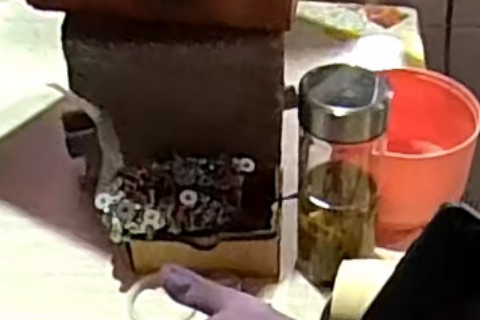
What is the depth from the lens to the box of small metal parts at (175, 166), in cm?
69.8
